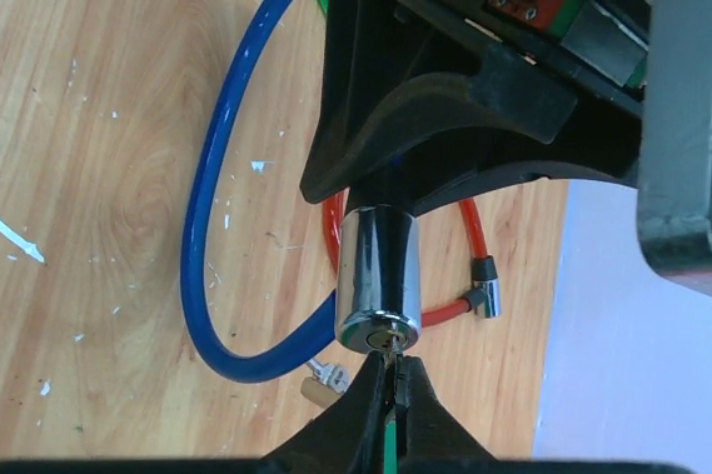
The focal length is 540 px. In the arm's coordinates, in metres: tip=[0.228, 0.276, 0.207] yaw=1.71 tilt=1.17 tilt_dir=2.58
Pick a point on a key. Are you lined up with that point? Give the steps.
Key: at (394, 358)
Spot straight below the gripper: (75, 317)
Gap right in the picture ≈ -0.008 m, after correcting for the viewing angle (in raw pixels, the point is right of the landing spot)
Gap up in the picture ≈ 0.004 m
Picture right, in the arm's axes = (cos(yaw), sin(yaw)) = (cos(1.71), sin(1.71)) = (-0.139, 0.990)
Picture up, in the arm's axes = (-sin(yaw), cos(yaw)) = (-0.990, -0.139)
Move = gap right × picture right + gap up × picture up = -0.008 × (-0.139, 0.990) + 0.004 × (-0.990, -0.139) = (-0.003, -0.008) m
New position = tip + move = (0.228, 0.276) + (-0.003, -0.008) = (0.225, 0.268) m
Distance to move = √((-0.003)² + (-0.008)²) = 0.009 m
Lined up (within 0.02 m)? 0.009 < 0.02, so yes
